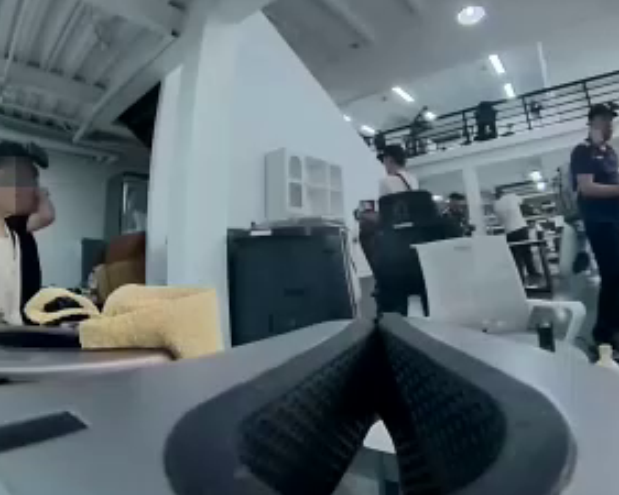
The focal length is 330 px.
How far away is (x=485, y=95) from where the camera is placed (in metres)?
5.852

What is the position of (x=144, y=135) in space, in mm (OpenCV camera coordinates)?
(-1934, -1187, 3594)

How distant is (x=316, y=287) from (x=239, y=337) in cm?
51.8

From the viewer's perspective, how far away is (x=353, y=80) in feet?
22.721

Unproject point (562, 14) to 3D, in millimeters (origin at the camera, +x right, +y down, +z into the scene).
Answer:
(4696, -4187, 4047)

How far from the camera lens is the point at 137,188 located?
322.9 cm

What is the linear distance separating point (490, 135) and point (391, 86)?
2.415 metres

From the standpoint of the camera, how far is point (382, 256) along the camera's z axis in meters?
1.655

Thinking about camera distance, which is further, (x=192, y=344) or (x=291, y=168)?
(x=291, y=168)

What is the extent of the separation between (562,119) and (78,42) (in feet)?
23.541

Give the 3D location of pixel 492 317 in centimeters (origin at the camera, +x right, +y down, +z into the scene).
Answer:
(76.5, 33.7, 133.1)

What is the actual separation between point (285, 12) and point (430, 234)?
6.178 metres

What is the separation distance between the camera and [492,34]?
501.5cm

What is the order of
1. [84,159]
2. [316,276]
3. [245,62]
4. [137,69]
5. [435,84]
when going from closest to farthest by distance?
[316,276] → [137,69] → [245,62] → [84,159] → [435,84]

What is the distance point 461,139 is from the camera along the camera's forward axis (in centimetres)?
607.1

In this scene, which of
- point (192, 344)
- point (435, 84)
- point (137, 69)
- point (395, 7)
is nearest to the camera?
point (192, 344)

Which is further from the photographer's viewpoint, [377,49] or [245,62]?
[377,49]

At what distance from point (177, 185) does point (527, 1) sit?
22.874 ft

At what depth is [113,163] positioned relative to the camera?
427.9 cm

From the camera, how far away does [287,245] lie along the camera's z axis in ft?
5.677

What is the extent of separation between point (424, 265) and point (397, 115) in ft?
22.199

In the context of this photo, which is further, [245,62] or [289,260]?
[245,62]

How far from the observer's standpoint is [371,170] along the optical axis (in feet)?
15.605
